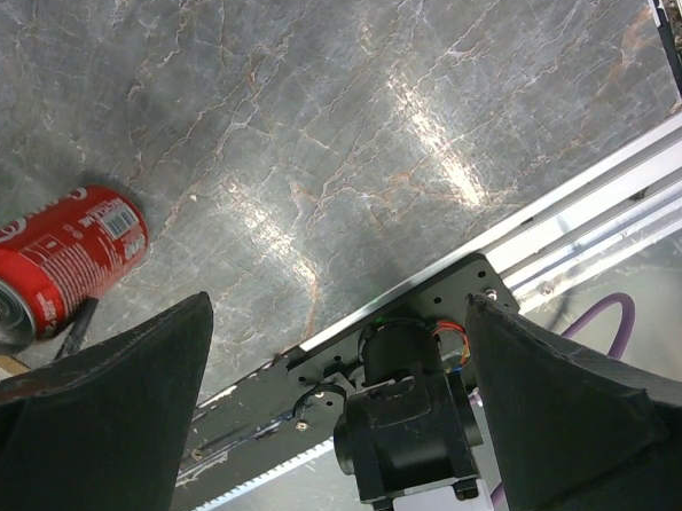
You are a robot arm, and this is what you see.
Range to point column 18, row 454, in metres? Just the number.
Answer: 0.062
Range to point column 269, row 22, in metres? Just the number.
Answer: 0.267
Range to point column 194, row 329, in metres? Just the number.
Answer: 0.132
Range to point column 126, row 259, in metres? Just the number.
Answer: 0.302
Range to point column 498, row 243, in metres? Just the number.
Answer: 0.346
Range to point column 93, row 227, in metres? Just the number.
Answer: 0.275
